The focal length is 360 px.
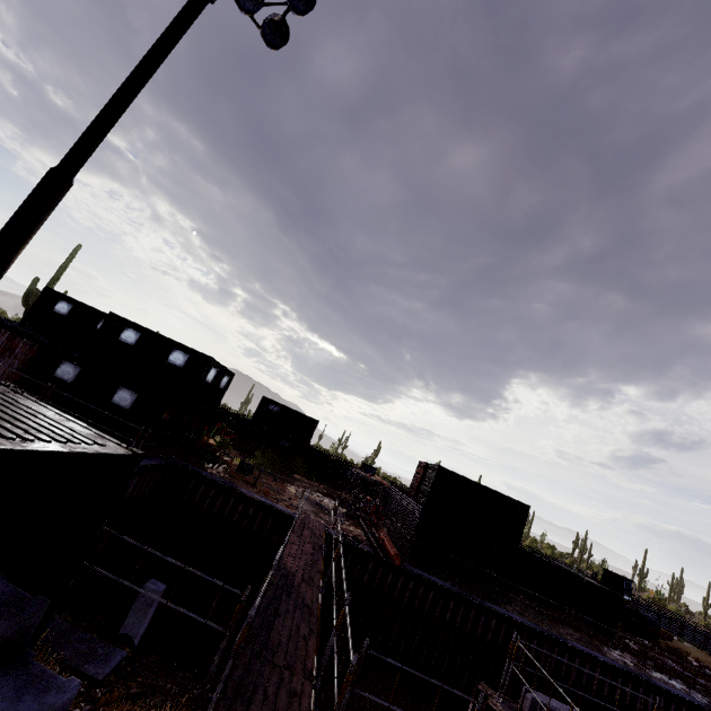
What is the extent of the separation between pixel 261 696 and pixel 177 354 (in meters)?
16.7

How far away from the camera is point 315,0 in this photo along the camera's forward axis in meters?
7.07

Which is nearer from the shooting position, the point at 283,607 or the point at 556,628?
the point at 283,607

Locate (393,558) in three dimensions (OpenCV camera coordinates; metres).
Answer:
(1.79, 9.70, 17.17)

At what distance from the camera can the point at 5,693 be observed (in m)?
2.66

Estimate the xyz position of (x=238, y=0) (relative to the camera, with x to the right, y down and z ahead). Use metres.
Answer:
(-2.18, -6.59, 6.73)

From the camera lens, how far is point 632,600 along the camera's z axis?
28970 mm

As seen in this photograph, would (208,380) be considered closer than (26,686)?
No

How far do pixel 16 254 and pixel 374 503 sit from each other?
73.3 feet

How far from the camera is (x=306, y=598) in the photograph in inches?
357

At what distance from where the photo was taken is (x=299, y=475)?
106ft

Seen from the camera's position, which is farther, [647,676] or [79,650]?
[647,676]

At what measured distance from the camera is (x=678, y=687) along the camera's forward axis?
1753 cm

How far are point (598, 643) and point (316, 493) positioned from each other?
17831 mm

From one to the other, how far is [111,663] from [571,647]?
773 inches

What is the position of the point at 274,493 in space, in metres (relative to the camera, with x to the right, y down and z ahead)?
(-4.31, 7.44, 19.24)

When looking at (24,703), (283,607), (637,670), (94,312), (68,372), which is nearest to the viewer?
(24,703)

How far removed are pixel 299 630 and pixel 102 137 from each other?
9894 mm

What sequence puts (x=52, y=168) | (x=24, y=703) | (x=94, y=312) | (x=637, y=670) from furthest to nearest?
(x=94, y=312) > (x=637, y=670) > (x=52, y=168) > (x=24, y=703)

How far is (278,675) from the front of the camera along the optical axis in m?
5.89

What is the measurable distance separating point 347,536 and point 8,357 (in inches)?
684

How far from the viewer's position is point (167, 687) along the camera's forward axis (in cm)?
482

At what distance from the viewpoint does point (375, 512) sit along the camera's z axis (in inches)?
913
